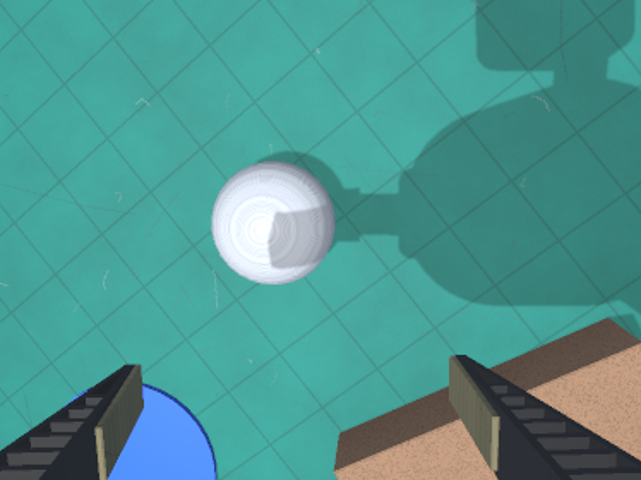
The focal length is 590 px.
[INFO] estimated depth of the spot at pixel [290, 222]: 24.5cm.
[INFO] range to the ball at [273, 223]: 24.4cm.
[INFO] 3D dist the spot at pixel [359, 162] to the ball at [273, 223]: 7.0cm.
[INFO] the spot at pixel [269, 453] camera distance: 32.0cm.
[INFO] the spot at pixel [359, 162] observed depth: 29.2cm.
